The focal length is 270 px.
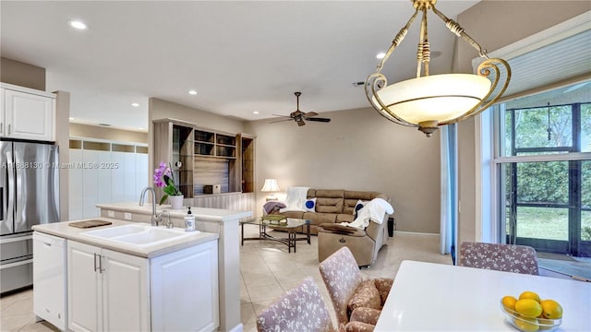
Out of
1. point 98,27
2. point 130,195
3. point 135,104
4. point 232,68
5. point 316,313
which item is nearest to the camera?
point 316,313

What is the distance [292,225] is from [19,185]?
363 centimetres

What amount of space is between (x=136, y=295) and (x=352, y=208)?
4.75m

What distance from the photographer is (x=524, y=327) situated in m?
1.03

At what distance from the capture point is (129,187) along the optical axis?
291 inches

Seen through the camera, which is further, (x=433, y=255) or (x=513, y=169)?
(x=433, y=255)

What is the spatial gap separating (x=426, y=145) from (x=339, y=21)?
3966mm

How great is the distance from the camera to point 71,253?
7.06 feet

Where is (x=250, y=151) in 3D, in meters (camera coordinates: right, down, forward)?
(-1.26, -0.40, 7.56)

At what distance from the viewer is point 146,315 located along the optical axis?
5.58 feet

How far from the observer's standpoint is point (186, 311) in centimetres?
192

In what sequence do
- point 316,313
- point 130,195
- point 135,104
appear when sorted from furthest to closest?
point 130,195, point 135,104, point 316,313

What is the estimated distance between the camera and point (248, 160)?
758cm

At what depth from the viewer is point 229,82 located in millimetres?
4402

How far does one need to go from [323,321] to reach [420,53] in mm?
1322

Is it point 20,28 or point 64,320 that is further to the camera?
point 20,28

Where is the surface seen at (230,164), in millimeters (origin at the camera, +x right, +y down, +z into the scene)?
(-1756, -37, 7238)

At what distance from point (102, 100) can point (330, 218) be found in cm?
516

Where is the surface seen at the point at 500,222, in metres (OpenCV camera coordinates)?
(1.84, 0.51, 2.42)

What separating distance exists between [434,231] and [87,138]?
334 inches

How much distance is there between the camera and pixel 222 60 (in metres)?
3.52

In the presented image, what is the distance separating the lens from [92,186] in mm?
6539
